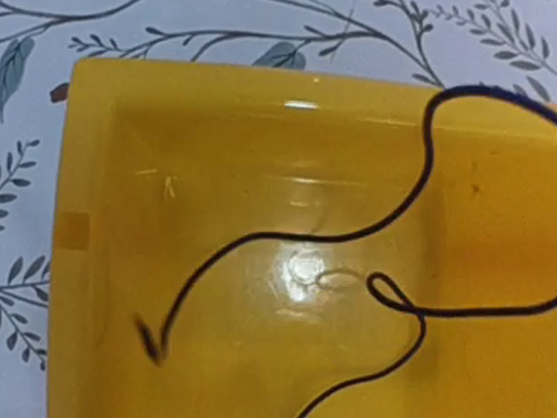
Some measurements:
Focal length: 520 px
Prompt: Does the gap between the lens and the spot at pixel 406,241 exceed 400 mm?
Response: no

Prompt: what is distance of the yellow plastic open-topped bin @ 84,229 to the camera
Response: roughly 93 mm

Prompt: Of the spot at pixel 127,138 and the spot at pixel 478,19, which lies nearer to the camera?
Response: the spot at pixel 127,138

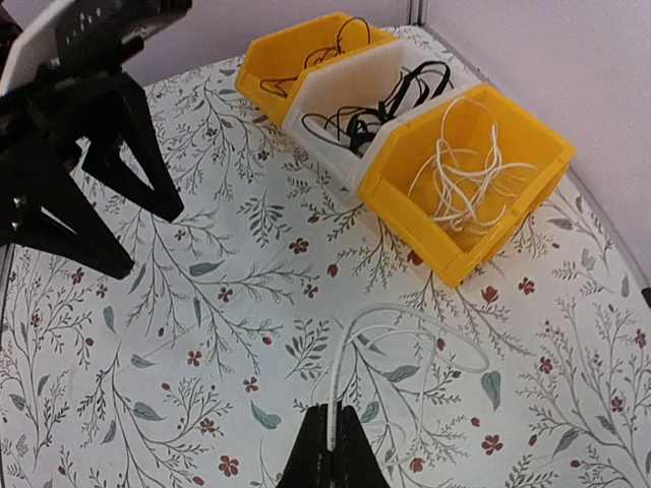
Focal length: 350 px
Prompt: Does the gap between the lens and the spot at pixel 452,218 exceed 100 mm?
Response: yes

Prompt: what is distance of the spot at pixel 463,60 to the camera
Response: roughly 496 mm

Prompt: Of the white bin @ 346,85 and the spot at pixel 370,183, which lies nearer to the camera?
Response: the spot at pixel 370,183

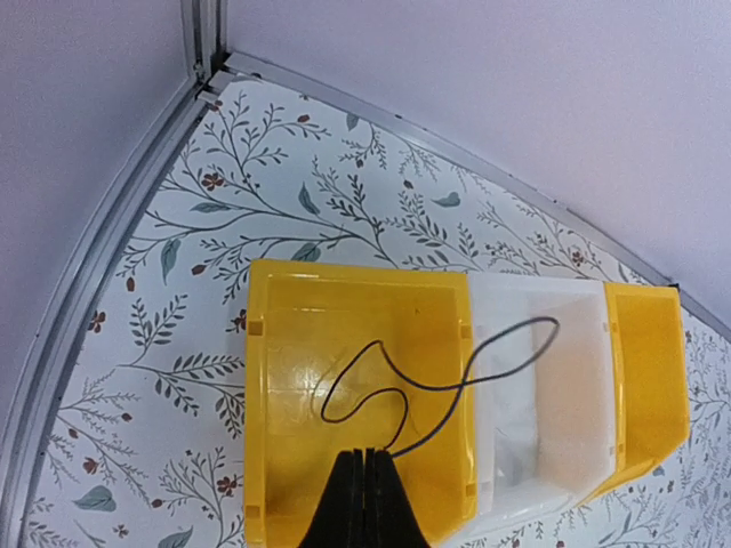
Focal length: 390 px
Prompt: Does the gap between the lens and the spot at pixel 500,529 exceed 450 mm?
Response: no

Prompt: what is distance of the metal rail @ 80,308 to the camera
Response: roughly 232 mm

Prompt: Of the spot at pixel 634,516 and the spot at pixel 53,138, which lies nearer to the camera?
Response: the spot at pixel 53,138

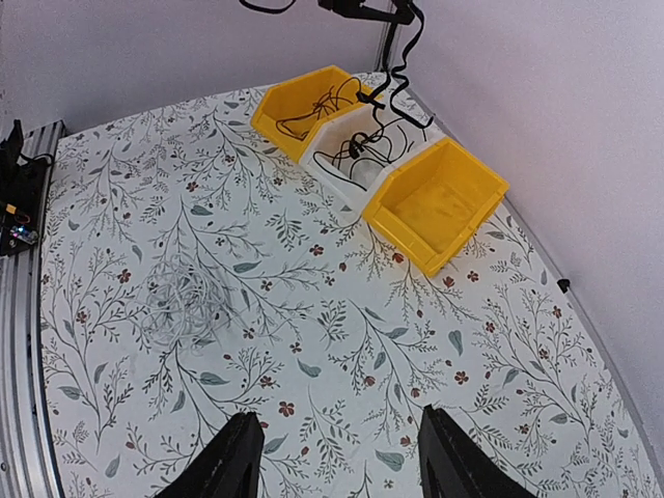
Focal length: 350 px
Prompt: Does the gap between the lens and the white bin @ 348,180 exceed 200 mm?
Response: yes

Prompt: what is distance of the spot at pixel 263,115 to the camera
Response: roughly 512 mm

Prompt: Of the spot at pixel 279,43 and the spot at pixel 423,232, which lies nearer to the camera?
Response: the spot at pixel 423,232

